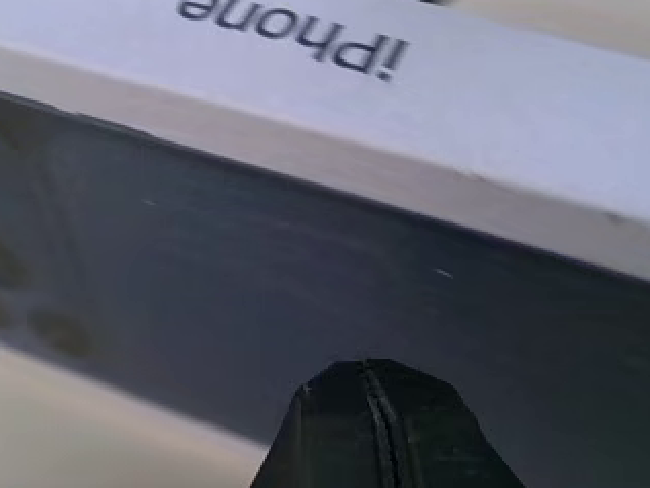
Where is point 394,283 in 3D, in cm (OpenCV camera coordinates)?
(0.9, 0.5, 10.4)

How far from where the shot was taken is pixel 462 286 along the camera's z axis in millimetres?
100

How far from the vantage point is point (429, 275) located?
0.101 meters

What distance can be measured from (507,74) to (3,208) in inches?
3.19

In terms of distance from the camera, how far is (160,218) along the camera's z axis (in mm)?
114

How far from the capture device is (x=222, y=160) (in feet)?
0.331

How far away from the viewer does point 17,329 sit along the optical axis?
162 mm

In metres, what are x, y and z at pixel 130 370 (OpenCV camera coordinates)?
(-0.038, 0.025, 0.155)

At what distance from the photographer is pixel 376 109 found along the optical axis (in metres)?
0.093

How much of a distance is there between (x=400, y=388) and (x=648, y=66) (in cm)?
4.7

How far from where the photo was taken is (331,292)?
11.0 centimetres

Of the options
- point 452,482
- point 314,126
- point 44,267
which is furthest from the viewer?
point 44,267

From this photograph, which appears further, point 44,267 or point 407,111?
point 44,267

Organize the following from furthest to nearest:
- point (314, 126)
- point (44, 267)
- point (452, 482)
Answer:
point (44, 267)
point (314, 126)
point (452, 482)

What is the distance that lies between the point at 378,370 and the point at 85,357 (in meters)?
0.090

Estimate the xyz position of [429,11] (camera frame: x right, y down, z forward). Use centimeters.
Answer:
(1.3, -2.8, 10.2)

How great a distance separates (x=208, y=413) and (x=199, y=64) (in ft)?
0.266

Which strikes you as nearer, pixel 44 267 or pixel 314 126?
pixel 314 126

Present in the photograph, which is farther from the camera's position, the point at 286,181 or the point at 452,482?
the point at 286,181

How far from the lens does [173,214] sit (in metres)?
0.112

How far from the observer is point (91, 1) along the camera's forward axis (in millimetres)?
106

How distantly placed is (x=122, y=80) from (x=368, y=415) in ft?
0.167

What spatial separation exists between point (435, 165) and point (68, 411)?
12.0 cm
